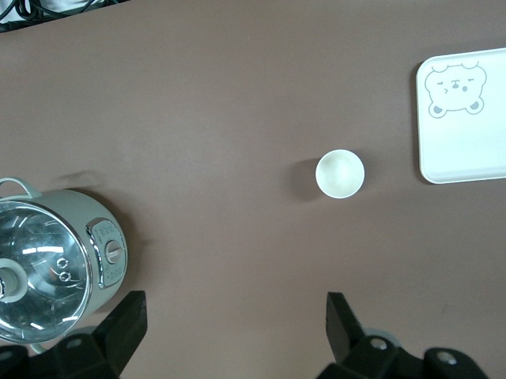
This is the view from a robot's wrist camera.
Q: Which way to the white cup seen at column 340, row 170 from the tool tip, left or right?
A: right
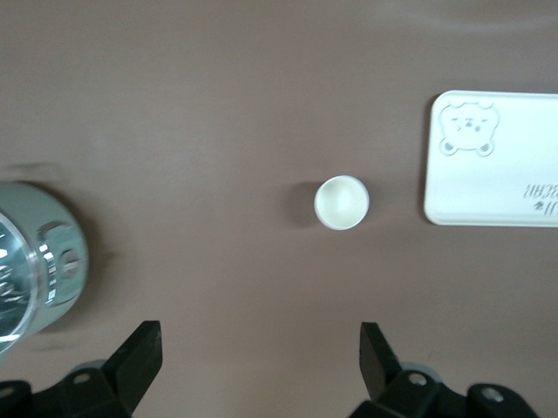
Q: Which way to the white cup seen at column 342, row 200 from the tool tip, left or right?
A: right
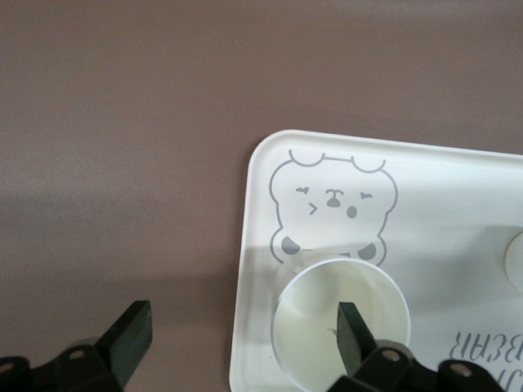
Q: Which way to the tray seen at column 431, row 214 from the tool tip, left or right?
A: right
